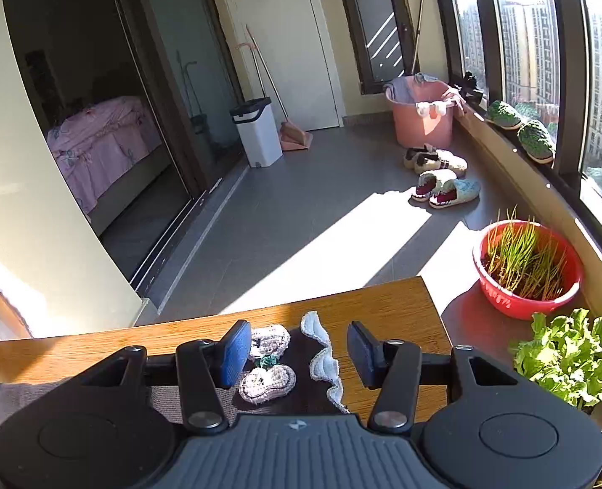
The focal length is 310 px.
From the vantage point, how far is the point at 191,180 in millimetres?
1603

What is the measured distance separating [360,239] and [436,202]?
35.1cm

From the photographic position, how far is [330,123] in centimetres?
219.3

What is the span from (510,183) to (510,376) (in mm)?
1351

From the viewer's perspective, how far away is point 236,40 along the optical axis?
1851 mm

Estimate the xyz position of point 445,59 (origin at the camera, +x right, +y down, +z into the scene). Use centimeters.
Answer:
(101.7, -131.0, 176.2)

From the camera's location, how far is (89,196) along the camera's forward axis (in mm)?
1456

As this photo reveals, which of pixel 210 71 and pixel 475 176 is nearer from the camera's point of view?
pixel 475 176

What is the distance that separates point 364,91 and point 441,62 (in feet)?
2.051

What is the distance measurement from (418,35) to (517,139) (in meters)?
1.196

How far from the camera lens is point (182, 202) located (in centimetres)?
166.9

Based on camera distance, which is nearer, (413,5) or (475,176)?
(475,176)

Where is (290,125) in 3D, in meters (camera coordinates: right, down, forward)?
(-0.072, -0.799, 2.018)

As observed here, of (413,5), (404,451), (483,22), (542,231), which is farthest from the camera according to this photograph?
(413,5)

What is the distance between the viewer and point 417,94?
1677 mm

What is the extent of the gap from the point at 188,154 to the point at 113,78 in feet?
2.352

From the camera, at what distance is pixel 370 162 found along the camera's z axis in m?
1.647

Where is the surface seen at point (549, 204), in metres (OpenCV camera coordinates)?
(0.823, -0.138, 0.796)

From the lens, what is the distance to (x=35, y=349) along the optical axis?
26.0 centimetres

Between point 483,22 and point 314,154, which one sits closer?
point 483,22

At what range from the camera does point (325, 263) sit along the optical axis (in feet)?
3.641

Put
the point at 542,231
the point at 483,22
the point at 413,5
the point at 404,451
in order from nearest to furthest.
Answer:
the point at 404,451
the point at 542,231
the point at 483,22
the point at 413,5

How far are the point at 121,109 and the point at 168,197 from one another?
65.5cm
